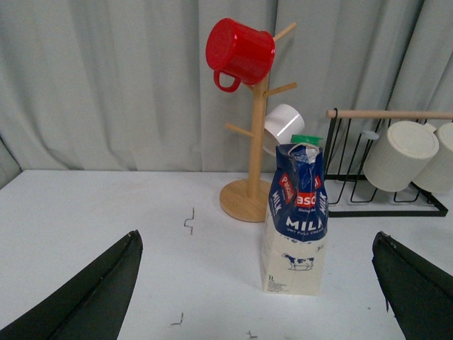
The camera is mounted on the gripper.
Q: Which direction, right or left, would the green cap at (298, 138) travel in this view if relocated farther from the gripper on the same side?
A: right B: left
A: A
Q: Would a stick that only spans the distance from the camera to the cup be long enough to touch the wooden mug tree from the camera?
A: no B: yes
A: A
